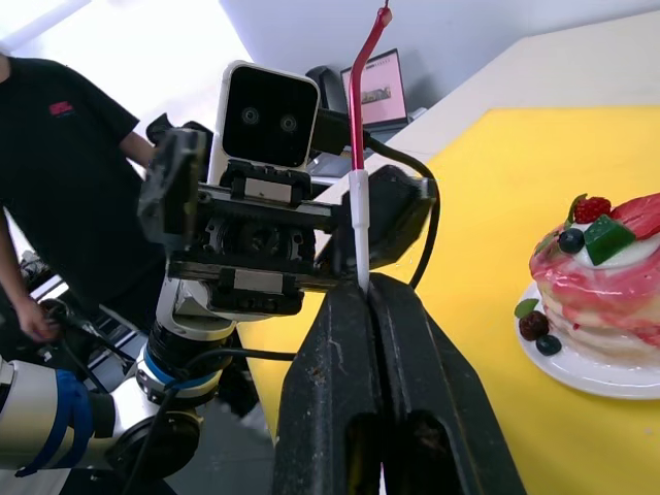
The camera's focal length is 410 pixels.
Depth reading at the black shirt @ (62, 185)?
939 mm
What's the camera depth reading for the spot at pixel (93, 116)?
972 mm
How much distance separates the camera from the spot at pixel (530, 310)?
278 mm
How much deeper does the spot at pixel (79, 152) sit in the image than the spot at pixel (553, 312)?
701 mm
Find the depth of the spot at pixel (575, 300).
219 mm
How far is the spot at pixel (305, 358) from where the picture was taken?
69 mm
